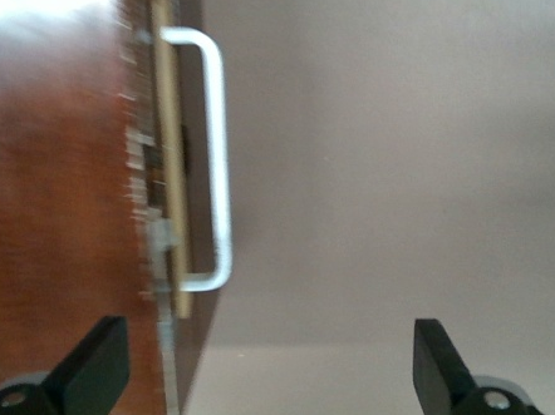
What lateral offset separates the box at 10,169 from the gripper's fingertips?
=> 5.4 in left
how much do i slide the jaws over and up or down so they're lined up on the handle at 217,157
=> 1.6 in left; 2.1 in up
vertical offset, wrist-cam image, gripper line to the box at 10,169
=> 2.0 in up
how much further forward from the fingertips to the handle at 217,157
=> Around 5.5 in
